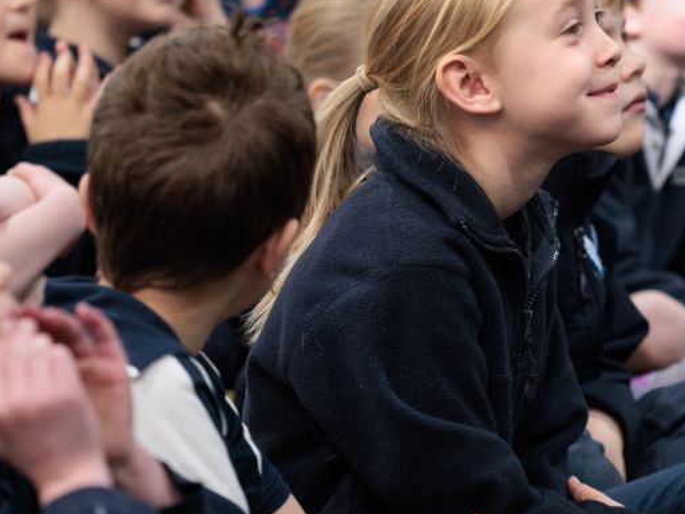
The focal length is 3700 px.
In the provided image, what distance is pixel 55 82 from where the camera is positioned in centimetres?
526

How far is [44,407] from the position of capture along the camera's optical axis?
7.83 ft

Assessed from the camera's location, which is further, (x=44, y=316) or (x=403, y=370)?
(x=403, y=370)

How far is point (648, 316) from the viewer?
5.06 metres

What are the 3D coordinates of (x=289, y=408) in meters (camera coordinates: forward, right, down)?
(3.51, -0.05, 0.14)

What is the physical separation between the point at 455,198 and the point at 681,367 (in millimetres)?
1655

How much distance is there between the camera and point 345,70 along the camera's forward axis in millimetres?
4996

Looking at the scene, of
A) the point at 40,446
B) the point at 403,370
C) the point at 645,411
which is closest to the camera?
the point at 40,446

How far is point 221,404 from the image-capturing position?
2.93 meters

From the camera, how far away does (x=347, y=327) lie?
3.38 m

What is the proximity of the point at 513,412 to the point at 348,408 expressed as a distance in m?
0.33

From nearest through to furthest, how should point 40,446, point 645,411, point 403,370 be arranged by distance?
point 40,446 < point 403,370 < point 645,411

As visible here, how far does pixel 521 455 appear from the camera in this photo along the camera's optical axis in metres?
3.76

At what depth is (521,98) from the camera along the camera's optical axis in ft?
12.1

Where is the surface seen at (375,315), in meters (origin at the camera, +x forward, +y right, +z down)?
(3.38, 0.03, 0.05)

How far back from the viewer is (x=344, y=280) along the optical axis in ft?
11.2

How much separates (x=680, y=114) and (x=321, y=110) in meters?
1.70

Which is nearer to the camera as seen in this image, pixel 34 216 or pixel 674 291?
pixel 34 216

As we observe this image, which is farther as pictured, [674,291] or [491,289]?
[674,291]

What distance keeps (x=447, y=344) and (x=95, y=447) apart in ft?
3.22

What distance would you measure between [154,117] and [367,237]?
489mm

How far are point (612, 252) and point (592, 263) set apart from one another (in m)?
0.59

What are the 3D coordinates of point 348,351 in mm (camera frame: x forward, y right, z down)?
(3373, 6, 86)
